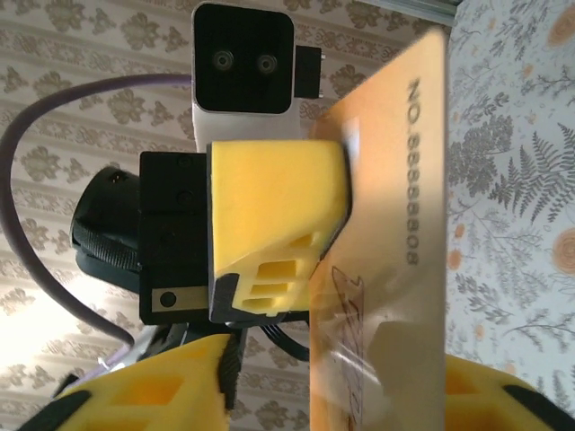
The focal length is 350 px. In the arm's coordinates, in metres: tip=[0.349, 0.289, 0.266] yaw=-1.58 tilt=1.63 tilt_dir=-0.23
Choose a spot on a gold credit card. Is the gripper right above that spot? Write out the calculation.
Gold credit card: pixel (395, 224)
Where the gripper would land: right of the picture
Error right in the picture ≈ 0.044 m, after correcting for the viewing angle (in raw pixels, the point is left of the landing spot)
Error up in the picture ≈ -0.034 m
Picture right, in the arm's axes = (cos(yaw), sin(yaw)) = (cos(-1.58), sin(-1.58)) = (-0.009, -1.000)
Picture up, in the arm's axes = (-sin(yaw), cos(yaw)) = (1.000, -0.009)
Move = error right × picture right + error up × picture up = 0.044 × (-0.009, -1.000) + (-0.034) × (1.000, -0.009) = (-0.034, -0.044) m
Target = tip + move = (0.349, 0.289) + (-0.034, -0.044) = (0.315, 0.245) m
Distance to move = √((-0.034)² + (-0.044)²) = 0.056 m
Lined up (within 0.02 m)? 0.056 ≥ 0.02, so no
